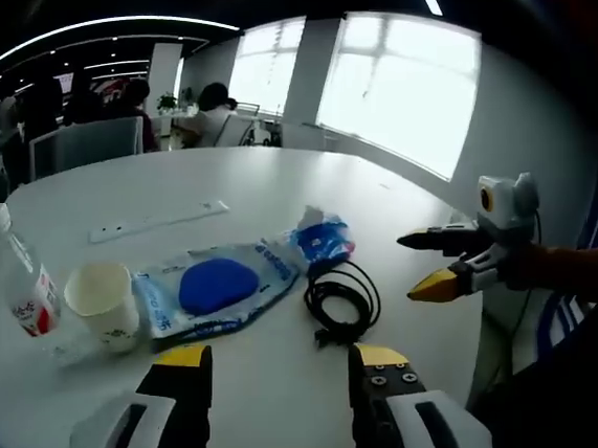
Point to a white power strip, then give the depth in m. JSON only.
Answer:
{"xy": [157, 219], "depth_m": 0.376}

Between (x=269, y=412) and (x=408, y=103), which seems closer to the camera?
(x=269, y=412)

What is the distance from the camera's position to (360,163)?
4.226ft

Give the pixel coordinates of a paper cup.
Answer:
(104,305)

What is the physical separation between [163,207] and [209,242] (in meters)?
0.17

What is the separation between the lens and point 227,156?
2.720 ft

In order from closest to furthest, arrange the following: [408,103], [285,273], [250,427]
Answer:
[250,427] < [285,273] < [408,103]

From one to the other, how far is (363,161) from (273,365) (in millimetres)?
1397

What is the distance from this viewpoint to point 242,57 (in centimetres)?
348.4

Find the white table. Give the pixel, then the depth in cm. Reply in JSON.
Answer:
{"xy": [227, 176], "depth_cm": 63.4}

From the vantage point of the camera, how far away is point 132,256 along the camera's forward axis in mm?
277

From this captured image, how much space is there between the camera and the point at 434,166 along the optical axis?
189.5cm

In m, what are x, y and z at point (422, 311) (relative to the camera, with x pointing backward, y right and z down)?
(-0.319, 0.215, 0.146)

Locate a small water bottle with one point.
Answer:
(17, 286)

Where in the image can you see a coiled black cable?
(344,299)

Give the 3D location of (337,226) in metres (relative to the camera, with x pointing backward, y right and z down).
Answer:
(-0.424, 0.074, 0.005)

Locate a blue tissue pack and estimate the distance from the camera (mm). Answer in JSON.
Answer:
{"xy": [323, 239], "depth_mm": 388}

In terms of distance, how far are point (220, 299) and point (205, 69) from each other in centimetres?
582.1

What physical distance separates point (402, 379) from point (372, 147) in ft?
8.49

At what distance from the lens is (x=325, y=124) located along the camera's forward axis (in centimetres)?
278.8

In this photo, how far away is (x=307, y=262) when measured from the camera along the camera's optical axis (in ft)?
1.12

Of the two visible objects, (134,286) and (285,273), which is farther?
(285,273)

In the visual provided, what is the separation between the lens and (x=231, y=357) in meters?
0.20
